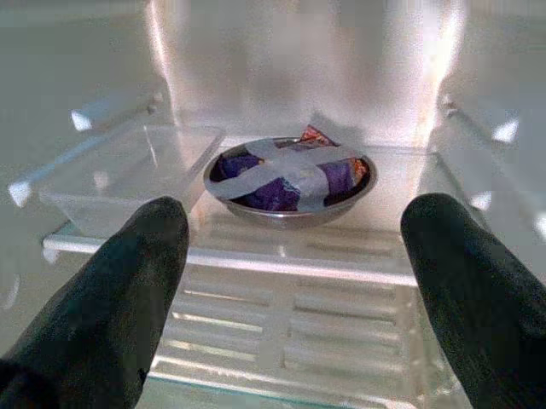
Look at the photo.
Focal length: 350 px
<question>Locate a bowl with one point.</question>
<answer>(290,175)</answer>
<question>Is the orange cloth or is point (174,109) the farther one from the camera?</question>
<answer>No orange cloth visible.</answer>
